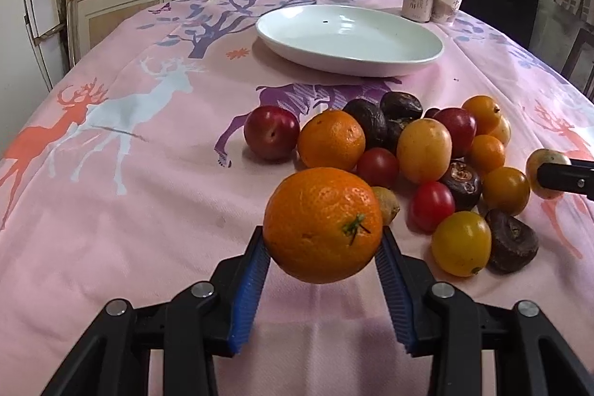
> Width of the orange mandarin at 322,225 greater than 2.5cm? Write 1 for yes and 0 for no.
1
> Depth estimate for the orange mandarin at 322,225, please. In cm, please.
9.5
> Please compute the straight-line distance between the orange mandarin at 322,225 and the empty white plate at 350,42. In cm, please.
36.3
